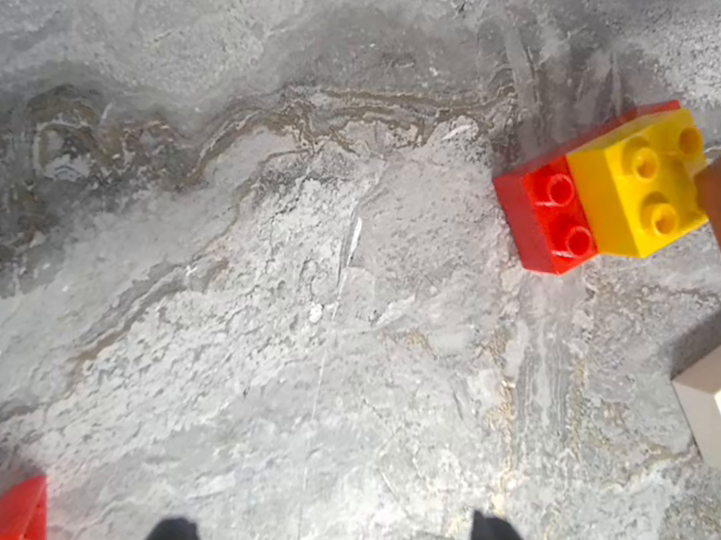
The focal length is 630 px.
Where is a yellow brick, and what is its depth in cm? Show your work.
Position in the image: (636, 168)
Edge pixels: (624, 125), (668, 243)
Size in the image = √((668 - 624)² + (243 - 125)²) = 126 px
True size ≈ 3.4 cm
Depth = focal length × true size / size in the image = 630 × 3.4 / 126 = 17.0 cm
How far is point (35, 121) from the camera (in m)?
0.173
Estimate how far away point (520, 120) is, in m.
0.213
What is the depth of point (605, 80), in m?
0.222
